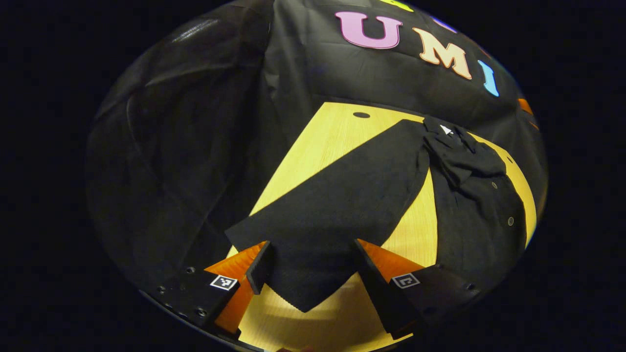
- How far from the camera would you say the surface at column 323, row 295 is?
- 10.1 centimetres
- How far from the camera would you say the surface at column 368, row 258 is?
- 9.5 centimetres
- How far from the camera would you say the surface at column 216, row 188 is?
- 36.7 centimetres
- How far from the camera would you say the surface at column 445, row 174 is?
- 19.8 centimetres
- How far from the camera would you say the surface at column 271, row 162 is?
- 70.0 centimetres
